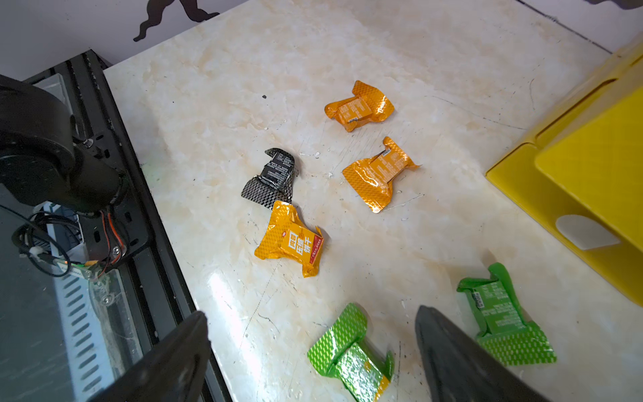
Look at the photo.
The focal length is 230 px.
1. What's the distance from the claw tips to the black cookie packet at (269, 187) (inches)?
About 8.4in.
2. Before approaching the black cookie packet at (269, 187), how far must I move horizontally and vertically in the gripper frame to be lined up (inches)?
2.4in to the left, 1.4in down.
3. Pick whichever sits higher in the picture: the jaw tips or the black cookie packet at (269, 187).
The black cookie packet at (269, 187).
